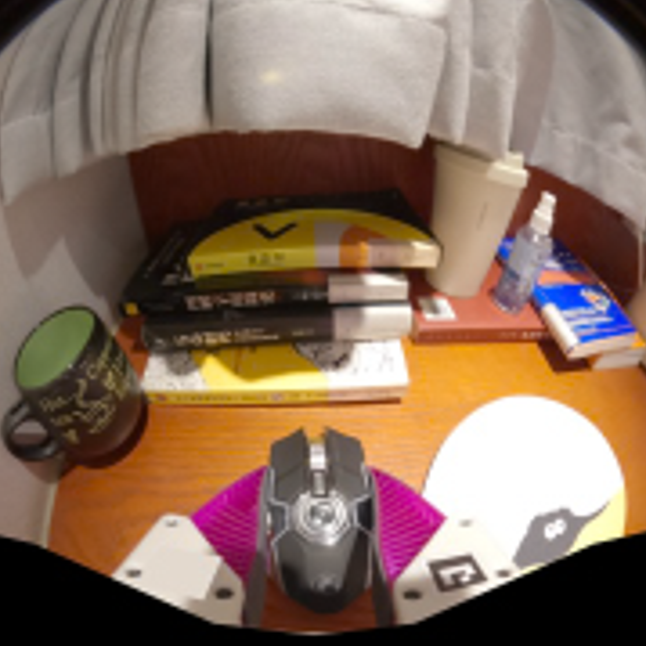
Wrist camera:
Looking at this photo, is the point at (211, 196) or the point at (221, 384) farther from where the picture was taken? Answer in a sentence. Between the point at (211, 196) and the point at (221, 384), the object deeper in the scene is the point at (211, 196).
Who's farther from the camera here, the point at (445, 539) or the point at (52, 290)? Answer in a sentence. Given the point at (445, 539) and the point at (52, 290), the farther one from the lens is the point at (52, 290).
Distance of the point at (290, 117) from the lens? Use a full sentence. The distance between the camera and the point at (290, 117) comes out to 10.5 centimetres.
